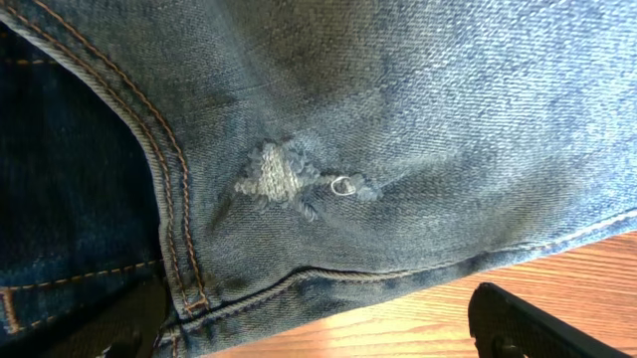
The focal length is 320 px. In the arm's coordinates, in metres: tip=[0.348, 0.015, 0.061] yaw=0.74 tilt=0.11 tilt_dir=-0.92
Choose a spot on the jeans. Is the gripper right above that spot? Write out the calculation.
Jeans: at (385, 140)
Spot straight below the gripper: (319, 179)
Error right in the image ≈ 0.029 m
Error up in the image ≈ 0.020 m
Image right, in the arm's axes = (cos(yaw), sin(yaw)) = (cos(0.74), sin(0.74)) = (0.738, 0.674)
Image up, in the arm's axes = (-sin(yaw), cos(yaw)) = (-0.674, 0.738)
Move = error right × image right + error up × image up = 0.029 × (0.738, 0.674) + 0.020 × (-0.674, 0.738) = (0.008, 0.034) m
Goal = tip + move = (0.348, 0.015) + (0.008, 0.034) = (0.356, 0.049) m
Length of the move = √(0.008² + 0.034²) = 0.035 m
Lined up (within 0.02 m)? 0.035 ≥ 0.02, so no
